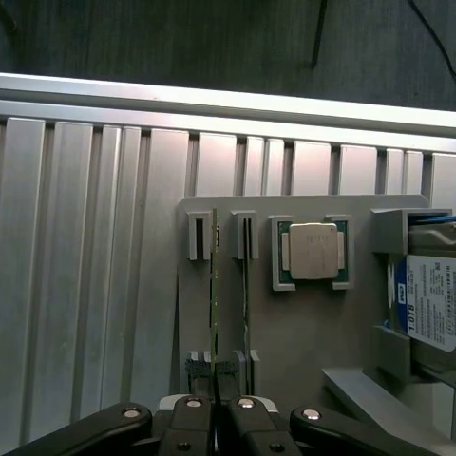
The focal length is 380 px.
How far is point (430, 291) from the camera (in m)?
0.242
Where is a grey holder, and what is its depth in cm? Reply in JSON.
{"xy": [308, 332], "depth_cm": 30.0}
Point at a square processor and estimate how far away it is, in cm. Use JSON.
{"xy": [312, 251], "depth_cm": 28.7}
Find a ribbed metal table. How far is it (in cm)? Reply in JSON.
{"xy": [31, 265], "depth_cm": 30.5}
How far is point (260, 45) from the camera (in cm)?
119.0
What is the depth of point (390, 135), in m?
0.313
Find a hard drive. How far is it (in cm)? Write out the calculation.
Position in the image: (449, 305)
Edges: (443, 218), (443, 380)
Apparent span = 380 - 218 = 162 px
Actual span ≈ 10.3 cm
Depth = focal length × actual span / apparent span = 380 × 10.3 / 162 = 24.2 cm
